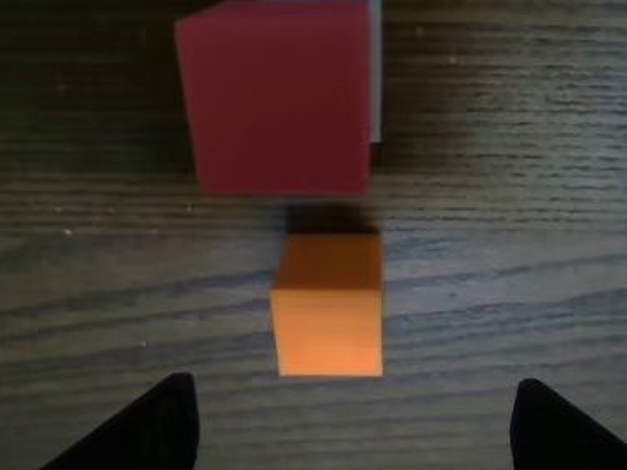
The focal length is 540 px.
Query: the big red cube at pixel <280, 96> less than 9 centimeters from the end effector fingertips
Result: yep
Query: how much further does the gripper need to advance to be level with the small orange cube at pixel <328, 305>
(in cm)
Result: 3.1 centimeters
